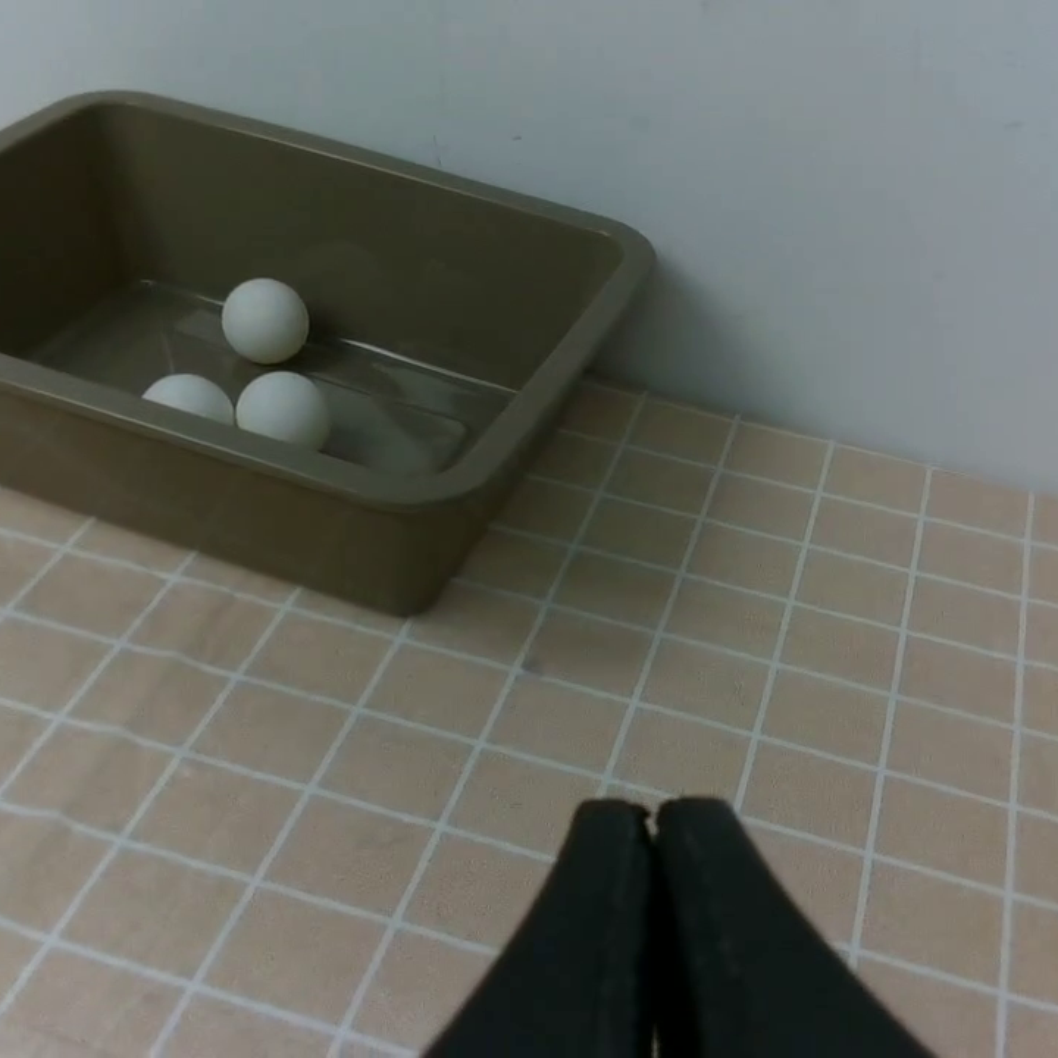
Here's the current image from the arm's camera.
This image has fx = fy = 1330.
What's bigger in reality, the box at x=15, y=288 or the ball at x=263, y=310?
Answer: the box
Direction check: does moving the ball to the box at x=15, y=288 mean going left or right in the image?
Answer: left
